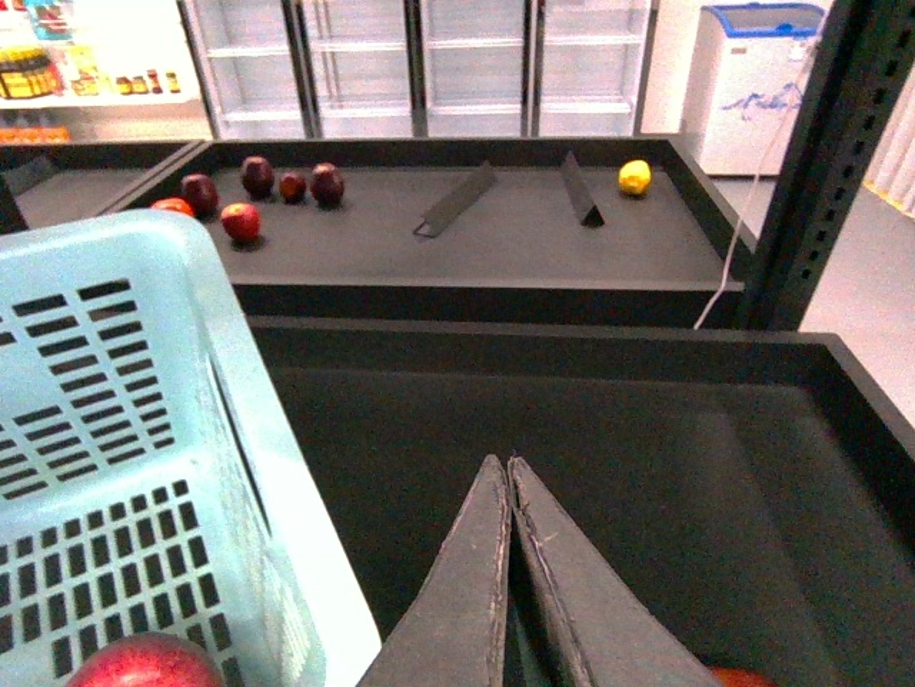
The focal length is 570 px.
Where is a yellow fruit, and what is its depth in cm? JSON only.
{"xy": [636, 175], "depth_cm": 128.0}
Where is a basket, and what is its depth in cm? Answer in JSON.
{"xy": [100, 431], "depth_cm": 36.8}
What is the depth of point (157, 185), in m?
1.202
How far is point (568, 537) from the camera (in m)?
0.077
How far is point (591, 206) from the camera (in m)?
1.168
